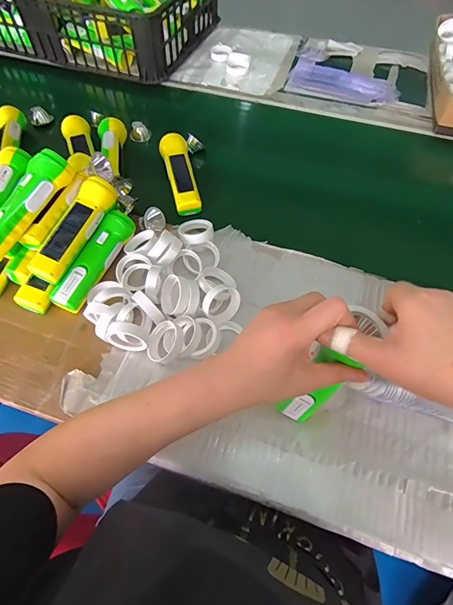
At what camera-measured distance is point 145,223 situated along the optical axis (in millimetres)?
562

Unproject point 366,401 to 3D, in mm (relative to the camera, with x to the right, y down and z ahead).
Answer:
(174, 123, 448)

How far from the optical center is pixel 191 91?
764 mm

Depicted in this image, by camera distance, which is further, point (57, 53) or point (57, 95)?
point (57, 95)

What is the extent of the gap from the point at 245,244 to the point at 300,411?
0.269 metres

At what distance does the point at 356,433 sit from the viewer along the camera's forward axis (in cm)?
42.6

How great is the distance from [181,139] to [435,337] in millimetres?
538

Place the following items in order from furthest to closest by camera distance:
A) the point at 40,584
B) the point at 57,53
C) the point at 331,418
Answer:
the point at 57,53, the point at 331,418, the point at 40,584

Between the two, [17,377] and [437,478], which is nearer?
[437,478]

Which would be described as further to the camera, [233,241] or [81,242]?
[233,241]

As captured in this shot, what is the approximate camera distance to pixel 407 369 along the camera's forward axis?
0.830 ft

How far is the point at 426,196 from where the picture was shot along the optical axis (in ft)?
2.507

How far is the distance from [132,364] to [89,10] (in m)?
0.658

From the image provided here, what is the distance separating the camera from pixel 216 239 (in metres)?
0.571

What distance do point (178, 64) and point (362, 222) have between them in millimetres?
537

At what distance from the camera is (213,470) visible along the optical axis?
0.405 metres

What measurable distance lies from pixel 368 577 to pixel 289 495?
23.6 cm

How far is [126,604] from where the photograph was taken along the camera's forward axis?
199mm

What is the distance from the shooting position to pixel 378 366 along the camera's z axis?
272mm

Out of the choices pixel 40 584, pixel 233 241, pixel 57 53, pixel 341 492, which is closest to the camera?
pixel 40 584

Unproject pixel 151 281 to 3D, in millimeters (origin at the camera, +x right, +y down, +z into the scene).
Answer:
(-101, -27, 481)

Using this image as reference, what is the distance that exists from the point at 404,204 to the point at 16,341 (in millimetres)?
784

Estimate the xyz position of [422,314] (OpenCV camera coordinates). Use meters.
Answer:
(0.143, 0.009, 0.263)
